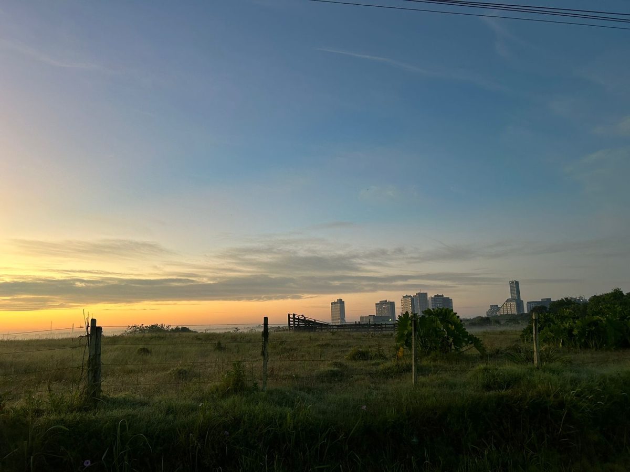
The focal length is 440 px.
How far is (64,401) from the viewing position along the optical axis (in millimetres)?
7137

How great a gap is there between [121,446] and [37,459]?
3.32ft

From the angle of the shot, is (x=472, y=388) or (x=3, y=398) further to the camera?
(x=472, y=388)

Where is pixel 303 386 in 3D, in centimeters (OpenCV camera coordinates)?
(-25, 339, 982)

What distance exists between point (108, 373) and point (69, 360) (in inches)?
138

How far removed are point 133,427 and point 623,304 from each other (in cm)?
3485

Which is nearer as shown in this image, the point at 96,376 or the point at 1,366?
the point at 96,376

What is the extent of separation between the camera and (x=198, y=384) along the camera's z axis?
31.6 ft

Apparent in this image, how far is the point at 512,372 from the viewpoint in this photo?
954 cm

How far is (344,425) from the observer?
6844mm

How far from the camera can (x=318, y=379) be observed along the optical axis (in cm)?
1082

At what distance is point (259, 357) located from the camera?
15.9 metres

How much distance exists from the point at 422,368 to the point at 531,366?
9.30ft

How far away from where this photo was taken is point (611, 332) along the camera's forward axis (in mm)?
16203

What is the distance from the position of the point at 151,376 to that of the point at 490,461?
9.21m

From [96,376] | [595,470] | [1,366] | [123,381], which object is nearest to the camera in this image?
[595,470]

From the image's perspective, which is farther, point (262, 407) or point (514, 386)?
point (514, 386)

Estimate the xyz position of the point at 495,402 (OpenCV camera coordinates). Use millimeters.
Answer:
(3205, 2953, 7754)

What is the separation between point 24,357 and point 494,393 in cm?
1619

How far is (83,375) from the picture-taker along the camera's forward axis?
911 centimetres

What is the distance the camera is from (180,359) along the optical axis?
1580cm

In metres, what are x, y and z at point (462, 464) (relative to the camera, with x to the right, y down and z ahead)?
(2.18, 3.39, 6.48)

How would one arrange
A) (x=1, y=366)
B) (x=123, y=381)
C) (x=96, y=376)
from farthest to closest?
1. (x=1, y=366)
2. (x=123, y=381)
3. (x=96, y=376)
